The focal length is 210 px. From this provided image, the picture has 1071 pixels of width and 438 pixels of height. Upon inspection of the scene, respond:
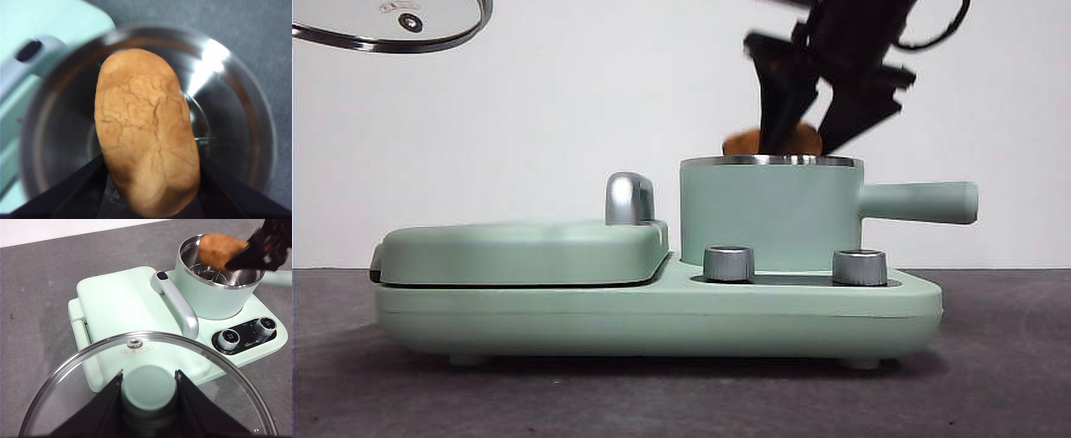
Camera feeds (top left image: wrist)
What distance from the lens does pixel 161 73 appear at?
4.22 inches

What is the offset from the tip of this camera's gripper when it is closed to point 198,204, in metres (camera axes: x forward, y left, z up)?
(0.015, -0.032, -0.034)

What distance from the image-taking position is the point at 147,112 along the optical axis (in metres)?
0.098

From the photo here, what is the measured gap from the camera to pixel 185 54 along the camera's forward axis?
0.154 metres

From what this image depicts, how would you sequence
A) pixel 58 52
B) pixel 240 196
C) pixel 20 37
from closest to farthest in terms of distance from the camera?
pixel 240 196 → pixel 58 52 → pixel 20 37

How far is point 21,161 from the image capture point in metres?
0.123

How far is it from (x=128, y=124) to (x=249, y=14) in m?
0.323

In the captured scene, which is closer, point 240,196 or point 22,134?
point 240,196

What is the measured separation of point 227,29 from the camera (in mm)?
317

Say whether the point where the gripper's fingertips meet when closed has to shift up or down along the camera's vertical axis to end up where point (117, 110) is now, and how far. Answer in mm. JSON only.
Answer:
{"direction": "up", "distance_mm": 29}

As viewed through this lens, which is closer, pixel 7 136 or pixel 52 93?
pixel 52 93

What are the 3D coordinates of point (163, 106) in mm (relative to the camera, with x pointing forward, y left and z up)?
(100, -7, 1)

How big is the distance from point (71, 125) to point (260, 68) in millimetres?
268

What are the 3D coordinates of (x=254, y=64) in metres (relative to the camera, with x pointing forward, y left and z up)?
(0.297, -0.150, 0.064)

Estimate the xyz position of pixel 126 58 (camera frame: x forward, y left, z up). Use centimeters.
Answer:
(11.2, 1.3, 2.7)

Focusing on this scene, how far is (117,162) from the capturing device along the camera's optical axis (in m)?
0.098

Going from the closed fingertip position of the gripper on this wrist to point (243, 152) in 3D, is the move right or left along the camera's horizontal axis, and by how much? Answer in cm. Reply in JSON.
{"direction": "right", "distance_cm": 6.3}

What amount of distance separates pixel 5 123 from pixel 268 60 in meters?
0.330

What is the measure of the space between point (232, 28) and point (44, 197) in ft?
1.089

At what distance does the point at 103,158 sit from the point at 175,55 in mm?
95

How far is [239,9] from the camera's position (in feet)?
1.078

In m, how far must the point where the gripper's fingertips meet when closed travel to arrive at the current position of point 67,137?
0.071

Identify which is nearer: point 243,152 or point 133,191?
point 133,191

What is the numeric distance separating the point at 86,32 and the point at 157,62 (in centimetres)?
13.0

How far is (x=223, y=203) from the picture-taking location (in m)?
0.080

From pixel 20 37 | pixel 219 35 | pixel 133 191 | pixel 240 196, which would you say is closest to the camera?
pixel 240 196

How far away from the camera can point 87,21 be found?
0.214 metres
